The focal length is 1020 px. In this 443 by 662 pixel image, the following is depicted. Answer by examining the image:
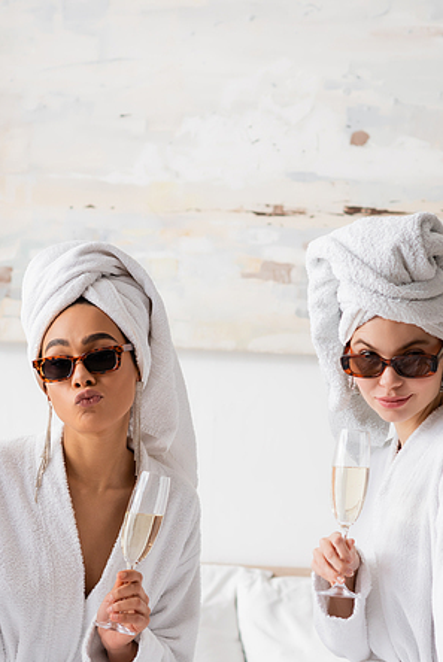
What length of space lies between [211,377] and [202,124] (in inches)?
34.8

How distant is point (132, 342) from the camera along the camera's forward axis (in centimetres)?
220

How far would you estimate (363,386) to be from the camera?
80.9 inches

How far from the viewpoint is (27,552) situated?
2.18m

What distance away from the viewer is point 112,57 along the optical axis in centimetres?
362

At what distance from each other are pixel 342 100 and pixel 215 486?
1.41m

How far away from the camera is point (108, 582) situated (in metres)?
2.15

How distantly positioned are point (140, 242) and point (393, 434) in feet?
4.98

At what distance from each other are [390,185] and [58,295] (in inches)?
67.1

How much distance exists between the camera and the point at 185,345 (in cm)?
352

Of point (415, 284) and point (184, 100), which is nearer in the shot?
point (415, 284)

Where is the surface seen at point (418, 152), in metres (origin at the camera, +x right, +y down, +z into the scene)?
(0.68, -0.61, 3.52)

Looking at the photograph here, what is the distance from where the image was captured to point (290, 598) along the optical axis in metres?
3.21

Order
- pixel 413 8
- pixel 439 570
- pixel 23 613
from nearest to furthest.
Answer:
pixel 439 570, pixel 23 613, pixel 413 8

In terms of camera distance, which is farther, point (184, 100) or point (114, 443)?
point (184, 100)

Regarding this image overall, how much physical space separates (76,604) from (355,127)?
2.05 m

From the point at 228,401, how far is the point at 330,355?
53.9 inches

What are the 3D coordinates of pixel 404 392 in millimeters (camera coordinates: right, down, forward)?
(363, 123, 2016)

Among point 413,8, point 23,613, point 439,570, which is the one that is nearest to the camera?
point 439,570

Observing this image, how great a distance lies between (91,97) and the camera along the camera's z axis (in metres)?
3.62

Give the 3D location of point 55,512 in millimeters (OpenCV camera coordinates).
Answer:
(-361, 395, 2213)

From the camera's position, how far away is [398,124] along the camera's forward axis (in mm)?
3531

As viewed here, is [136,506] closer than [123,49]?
Yes
